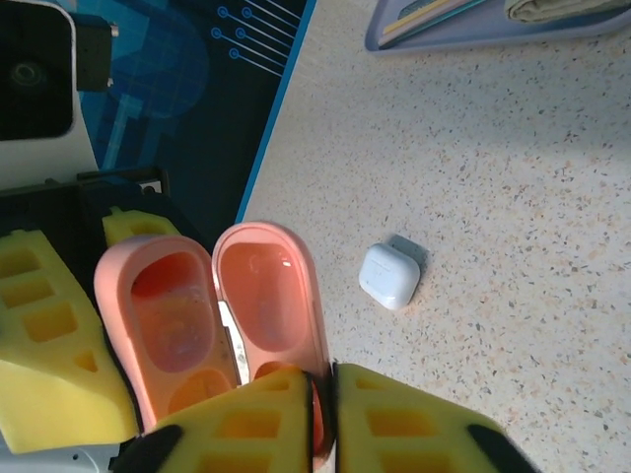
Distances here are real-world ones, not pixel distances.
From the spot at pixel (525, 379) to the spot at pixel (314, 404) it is 186 millimeters.
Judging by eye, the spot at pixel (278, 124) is 665 millimeters from the camera.
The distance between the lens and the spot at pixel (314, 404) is 77 millimeters.
